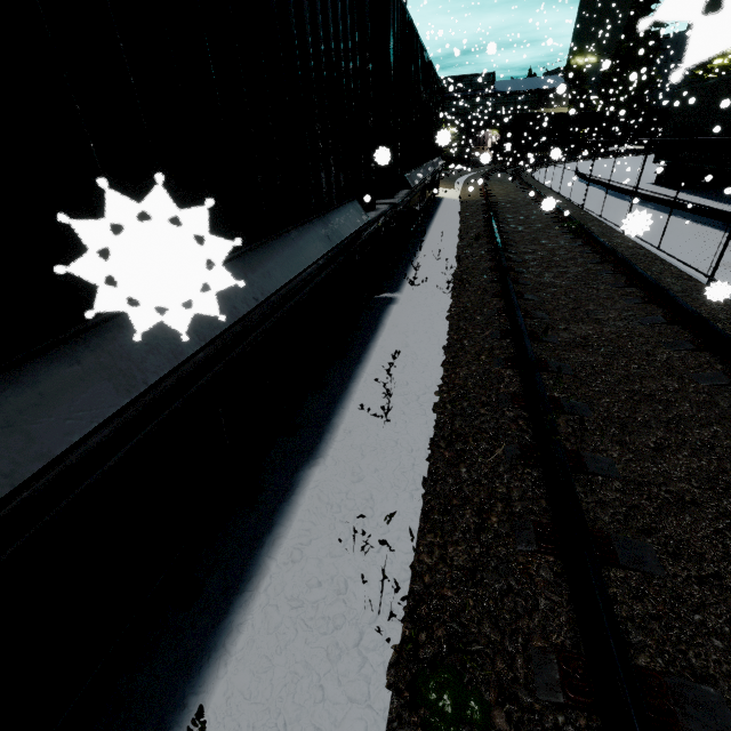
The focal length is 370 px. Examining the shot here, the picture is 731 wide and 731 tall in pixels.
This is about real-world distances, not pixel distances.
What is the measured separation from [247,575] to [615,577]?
6.96 feet

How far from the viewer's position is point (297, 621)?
78.0 inches

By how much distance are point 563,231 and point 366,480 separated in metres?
9.63

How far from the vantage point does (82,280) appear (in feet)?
4.20

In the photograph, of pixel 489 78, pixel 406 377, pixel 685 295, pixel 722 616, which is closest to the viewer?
pixel 722 616

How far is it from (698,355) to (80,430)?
544 cm

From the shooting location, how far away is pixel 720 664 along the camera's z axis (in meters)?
1.73

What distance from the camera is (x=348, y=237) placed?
3.44 meters

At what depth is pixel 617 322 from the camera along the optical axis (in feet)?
16.1

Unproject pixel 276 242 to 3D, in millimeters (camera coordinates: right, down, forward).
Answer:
(-581, -806, 2400)

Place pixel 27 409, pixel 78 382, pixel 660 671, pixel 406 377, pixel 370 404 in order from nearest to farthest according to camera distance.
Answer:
pixel 27 409 → pixel 78 382 → pixel 660 671 → pixel 370 404 → pixel 406 377

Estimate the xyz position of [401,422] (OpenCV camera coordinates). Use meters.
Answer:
(0.33, 0.52, 3.39)

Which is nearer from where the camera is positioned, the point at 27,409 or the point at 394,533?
the point at 27,409

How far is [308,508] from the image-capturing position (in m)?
2.55

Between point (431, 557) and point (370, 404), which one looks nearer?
point (431, 557)

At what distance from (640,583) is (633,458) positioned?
3.55 feet

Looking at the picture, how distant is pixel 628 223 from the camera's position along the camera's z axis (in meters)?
1.53

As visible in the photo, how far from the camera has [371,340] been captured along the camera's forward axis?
4.68 m

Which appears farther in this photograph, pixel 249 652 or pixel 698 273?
pixel 698 273

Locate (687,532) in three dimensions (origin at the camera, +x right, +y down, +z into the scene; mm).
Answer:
(2027, 1055, 2305)

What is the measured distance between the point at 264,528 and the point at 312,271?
1.78 metres

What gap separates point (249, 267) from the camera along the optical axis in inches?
81.3

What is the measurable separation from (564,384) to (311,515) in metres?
2.83
